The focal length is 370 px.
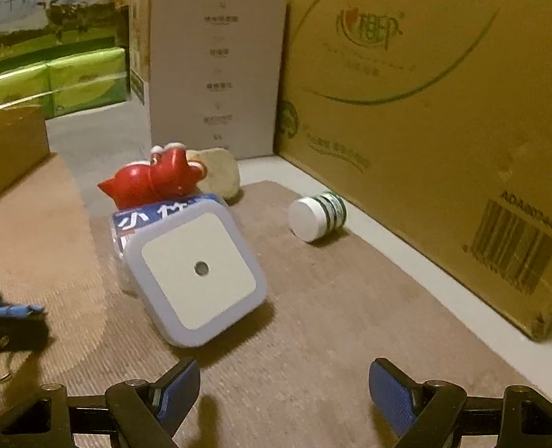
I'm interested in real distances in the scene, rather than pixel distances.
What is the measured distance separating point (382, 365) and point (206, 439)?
0.087m

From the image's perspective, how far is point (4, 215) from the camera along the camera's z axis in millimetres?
285

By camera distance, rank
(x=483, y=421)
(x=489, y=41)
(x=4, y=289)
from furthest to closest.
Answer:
(x=4, y=289), (x=489, y=41), (x=483, y=421)

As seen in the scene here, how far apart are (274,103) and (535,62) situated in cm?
26.2

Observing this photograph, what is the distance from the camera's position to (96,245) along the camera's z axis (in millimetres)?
256

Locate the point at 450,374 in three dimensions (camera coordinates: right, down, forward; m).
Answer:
(0.095, 0.079, 0.179)

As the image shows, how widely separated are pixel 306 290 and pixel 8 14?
0.639 m

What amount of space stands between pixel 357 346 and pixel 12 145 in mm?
379

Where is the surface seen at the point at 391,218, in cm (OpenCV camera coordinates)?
(9.1, -0.6, 29.1)

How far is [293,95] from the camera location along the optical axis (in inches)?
14.31

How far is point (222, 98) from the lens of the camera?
35.0 centimetres

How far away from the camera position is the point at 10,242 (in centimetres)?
25.2

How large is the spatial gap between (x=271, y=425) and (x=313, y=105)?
277 millimetres

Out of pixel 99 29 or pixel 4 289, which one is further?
pixel 99 29

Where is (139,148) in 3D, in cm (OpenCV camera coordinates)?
(-15.5, -9.0, 41.0)

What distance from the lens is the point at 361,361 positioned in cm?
18.7

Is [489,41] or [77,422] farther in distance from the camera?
[489,41]

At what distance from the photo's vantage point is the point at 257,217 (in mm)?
299

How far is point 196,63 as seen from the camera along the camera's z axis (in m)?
0.320

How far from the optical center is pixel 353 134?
0.306m

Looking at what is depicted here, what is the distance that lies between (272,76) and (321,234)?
0.607 ft

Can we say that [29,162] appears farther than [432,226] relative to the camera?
Yes

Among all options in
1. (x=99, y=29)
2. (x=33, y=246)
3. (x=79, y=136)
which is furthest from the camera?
(x=99, y=29)
